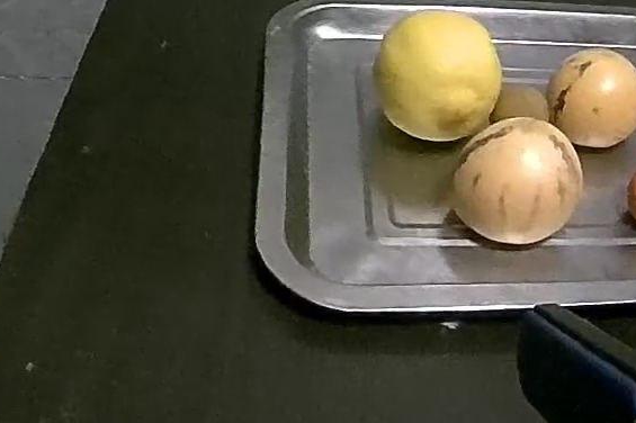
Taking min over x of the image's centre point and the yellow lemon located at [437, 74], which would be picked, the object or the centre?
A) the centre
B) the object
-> A) the centre
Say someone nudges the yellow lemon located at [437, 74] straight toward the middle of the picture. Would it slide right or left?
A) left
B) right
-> A) left
